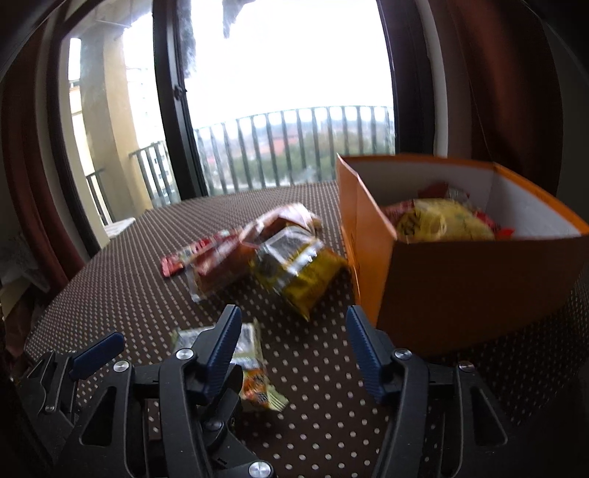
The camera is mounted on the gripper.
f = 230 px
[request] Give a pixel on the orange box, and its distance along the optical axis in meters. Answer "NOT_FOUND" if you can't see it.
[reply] (460, 287), 0.101 meters
